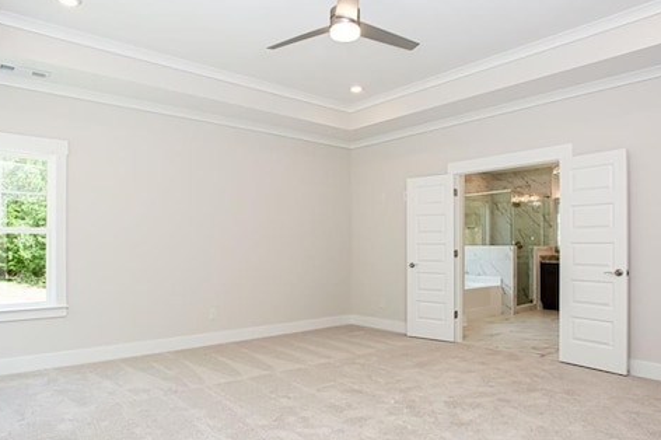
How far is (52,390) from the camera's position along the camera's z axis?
3.87 metres

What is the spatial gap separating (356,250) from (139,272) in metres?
3.20

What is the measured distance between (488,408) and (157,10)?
3.88m

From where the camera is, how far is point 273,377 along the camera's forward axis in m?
4.31

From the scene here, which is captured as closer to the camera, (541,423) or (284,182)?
(541,423)

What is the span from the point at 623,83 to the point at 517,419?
3263 mm

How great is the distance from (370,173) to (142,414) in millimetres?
4678

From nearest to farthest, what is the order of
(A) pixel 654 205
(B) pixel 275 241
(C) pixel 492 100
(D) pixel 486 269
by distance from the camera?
1. (A) pixel 654 205
2. (C) pixel 492 100
3. (B) pixel 275 241
4. (D) pixel 486 269

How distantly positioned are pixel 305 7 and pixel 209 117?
2.31 metres

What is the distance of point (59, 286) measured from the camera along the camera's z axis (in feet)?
15.4

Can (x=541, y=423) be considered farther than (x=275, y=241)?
No

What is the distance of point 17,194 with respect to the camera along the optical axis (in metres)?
4.59

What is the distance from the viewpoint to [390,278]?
22.3 ft

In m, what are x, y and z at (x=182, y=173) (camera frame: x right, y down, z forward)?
(-1.69, -0.53, 5.61)

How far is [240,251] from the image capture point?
607 cm

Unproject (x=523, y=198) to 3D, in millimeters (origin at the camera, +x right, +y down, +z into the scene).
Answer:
(3684, -405, 9626)

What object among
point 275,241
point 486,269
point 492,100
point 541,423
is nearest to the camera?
point 541,423

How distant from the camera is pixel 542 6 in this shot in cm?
393

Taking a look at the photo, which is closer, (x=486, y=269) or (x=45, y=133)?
(x=45, y=133)

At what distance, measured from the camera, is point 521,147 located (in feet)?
17.8

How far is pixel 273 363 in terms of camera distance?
15.8ft

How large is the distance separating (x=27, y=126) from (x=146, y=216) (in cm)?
138

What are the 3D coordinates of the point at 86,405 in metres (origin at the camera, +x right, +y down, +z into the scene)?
(-1.80, 1.37, 3.51)
